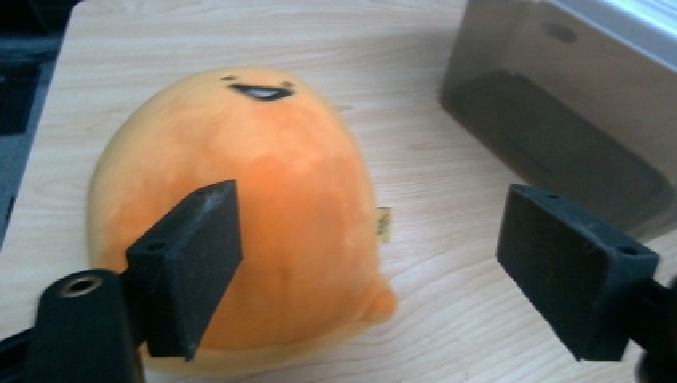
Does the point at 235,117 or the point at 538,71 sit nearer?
the point at 235,117

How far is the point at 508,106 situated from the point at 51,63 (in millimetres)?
1461

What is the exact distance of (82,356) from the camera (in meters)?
0.05

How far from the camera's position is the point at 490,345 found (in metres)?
0.20

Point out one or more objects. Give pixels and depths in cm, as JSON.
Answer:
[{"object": "toy", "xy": [245, 216], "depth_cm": 9.9}]

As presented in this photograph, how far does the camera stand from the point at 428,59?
365 mm

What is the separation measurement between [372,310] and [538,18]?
21.7 centimetres

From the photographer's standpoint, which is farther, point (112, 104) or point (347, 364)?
point (112, 104)

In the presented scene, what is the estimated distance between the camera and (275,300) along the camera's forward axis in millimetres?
105

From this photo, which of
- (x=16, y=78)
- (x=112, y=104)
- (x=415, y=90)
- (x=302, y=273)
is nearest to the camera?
(x=302, y=273)

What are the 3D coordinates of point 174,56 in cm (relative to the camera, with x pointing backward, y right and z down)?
(-31.7, -15.1, -12.5)

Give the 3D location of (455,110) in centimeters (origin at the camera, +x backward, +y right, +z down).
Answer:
(-31.9, 10.8, -7.5)

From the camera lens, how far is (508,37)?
25.4 centimetres

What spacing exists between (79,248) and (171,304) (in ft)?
0.59

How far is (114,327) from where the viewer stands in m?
0.05

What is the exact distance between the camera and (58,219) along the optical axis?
20.9 centimetres

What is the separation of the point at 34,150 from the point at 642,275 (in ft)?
1.05

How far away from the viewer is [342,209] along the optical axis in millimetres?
122
